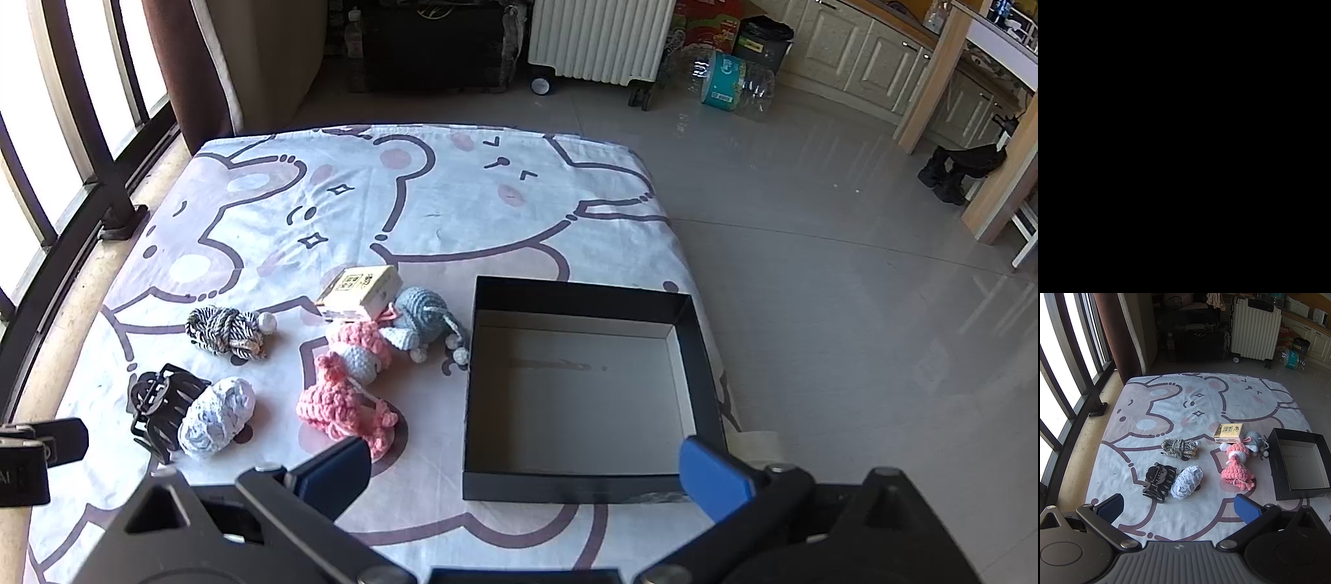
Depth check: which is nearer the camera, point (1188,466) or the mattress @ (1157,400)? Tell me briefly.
Out of point (1188,466) and the mattress @ (1157,400), closest to the camera is point (1188,466).
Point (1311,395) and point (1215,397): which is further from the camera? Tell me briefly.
Of point (1311,395) and point (1215,397), the one sitting further away is point (1311,395).
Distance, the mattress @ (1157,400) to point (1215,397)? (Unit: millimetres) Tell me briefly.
The 3D distance between the mattress @ (1157,400) and point (1215,397) comes to 204 millimetres.
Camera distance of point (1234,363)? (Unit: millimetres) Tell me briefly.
In camera coordinates, point (1234,363) has a depth of 1122 millimetres.
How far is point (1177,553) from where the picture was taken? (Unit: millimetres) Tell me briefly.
Point (1177,553) lies at roughly 51 millimetres from the camera.
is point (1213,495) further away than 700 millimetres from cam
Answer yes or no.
no
